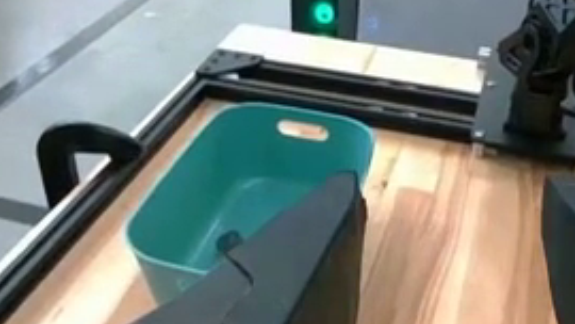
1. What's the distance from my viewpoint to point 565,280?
About 9 centimetres
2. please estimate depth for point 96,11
About 312 centimetres
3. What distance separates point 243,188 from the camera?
About 65 centimetres
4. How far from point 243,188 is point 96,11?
About 268 centimetres
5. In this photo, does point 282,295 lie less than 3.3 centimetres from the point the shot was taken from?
No
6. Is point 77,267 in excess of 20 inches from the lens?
Yes
